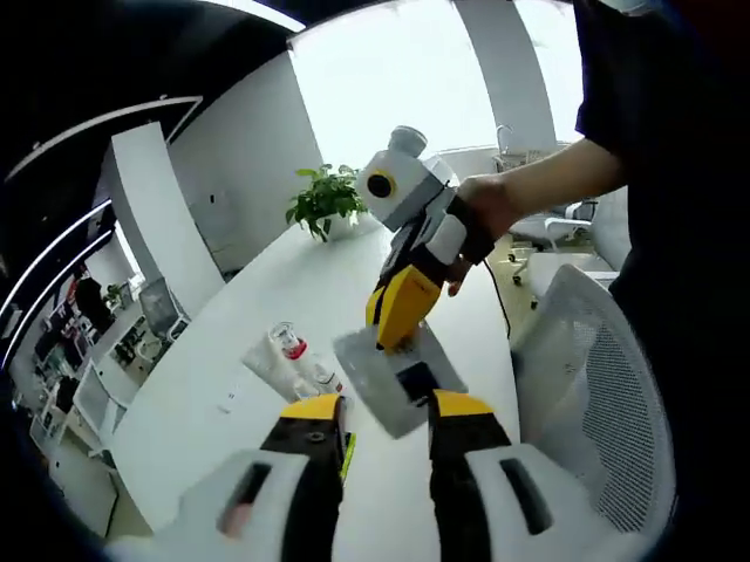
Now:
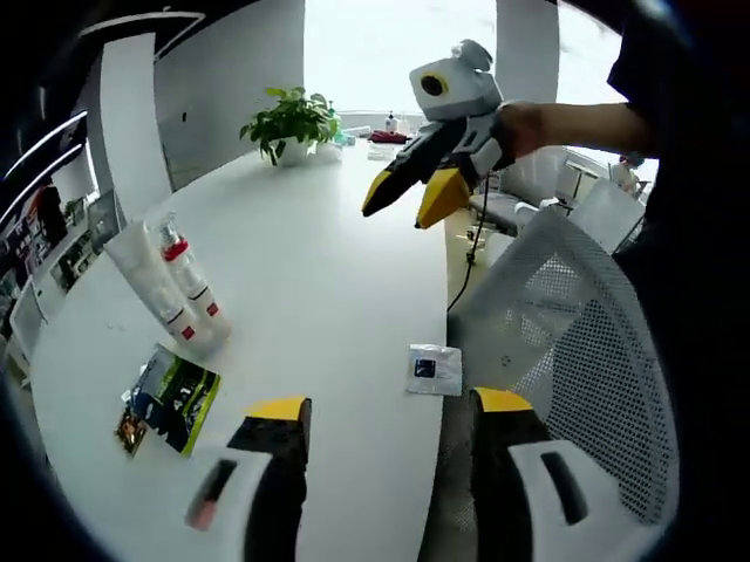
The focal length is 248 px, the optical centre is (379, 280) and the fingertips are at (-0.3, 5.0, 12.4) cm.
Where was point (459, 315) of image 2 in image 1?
[518, 351]
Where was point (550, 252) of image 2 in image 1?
[571, 297]
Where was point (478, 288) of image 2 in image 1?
[527, 329]
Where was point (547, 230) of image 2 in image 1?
[566, 281]
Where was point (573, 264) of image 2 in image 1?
[587, 304]
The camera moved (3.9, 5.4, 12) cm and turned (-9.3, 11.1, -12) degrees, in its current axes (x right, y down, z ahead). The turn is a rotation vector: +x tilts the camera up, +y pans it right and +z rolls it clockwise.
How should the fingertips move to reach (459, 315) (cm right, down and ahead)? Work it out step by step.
Same point in image 1: (518, 351)
Lens distortion: too large to triangulate
Depth ≈ 31.2 cm
Right of the camera ≈ 10.6 cm
Down from the camera ≈ 4.6 cm
Offset = (right, down, depth) − fingertips = (10.6, 4.6, 31.2) − (-0.3, 5.0, 12.4) = (10.9, -0.4, 18.8) cm
Is that point where the fingertips would close? no
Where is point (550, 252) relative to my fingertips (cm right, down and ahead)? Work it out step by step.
Same point in image 1: (571, 297)
Lens distortion: too large to triangulate
Depth ≈ 20.0 cm
Right of the camera ≈ 16.8 cm
Down from the camera ≈ -2.8 cm
Offset = (right, down, depth) − fingertips = (16.8, -2.8, 20.0) − (-0.3, 5.0, 12.4) = (17.1, -7.8, 7.6) cm
Is that point where the fingertips would close? no
